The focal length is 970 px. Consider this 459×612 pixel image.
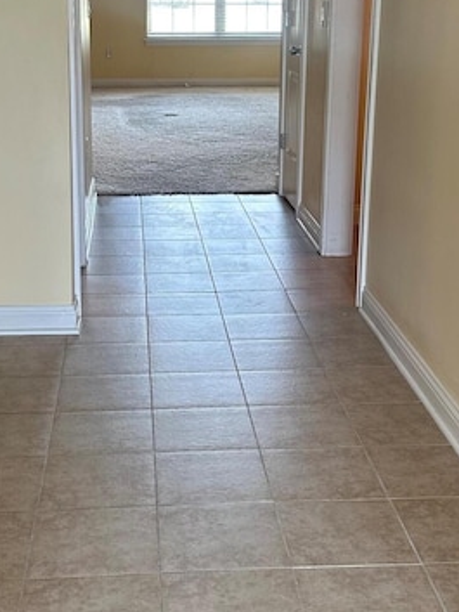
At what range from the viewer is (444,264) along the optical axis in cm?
303

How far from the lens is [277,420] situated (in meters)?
3.08

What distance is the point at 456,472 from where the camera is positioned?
9.16ft

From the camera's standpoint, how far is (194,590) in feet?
7.43

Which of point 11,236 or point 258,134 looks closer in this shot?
point 11,236

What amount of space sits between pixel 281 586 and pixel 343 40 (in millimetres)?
2889

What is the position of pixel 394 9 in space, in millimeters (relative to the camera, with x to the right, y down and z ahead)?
(602, -1084, 3474)

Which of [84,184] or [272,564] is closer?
[272,564]

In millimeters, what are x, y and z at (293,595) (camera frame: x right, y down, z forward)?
(143, 643, 2250)

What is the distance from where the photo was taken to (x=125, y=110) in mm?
9566

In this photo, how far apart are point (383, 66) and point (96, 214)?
234 centimetres

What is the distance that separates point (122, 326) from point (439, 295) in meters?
1.32

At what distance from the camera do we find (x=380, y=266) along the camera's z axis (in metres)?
3.83

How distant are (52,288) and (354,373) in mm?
1196

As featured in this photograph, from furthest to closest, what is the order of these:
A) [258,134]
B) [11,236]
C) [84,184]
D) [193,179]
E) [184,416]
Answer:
1. [258,134]
2. [193,179]
3. [84,184]
4. [11,236]
5. [184,416]

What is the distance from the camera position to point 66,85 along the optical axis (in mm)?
3530

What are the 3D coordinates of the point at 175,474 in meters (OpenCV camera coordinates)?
(-0.15, 0.46, 2.76)

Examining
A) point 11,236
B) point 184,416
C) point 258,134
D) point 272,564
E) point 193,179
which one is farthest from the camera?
point 258,134

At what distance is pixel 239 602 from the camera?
2223 millimetres

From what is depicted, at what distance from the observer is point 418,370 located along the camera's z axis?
10.8ft

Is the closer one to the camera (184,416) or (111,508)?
(111,508)

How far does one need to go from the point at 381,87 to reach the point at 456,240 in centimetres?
103

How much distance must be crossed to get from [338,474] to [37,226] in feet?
5.14
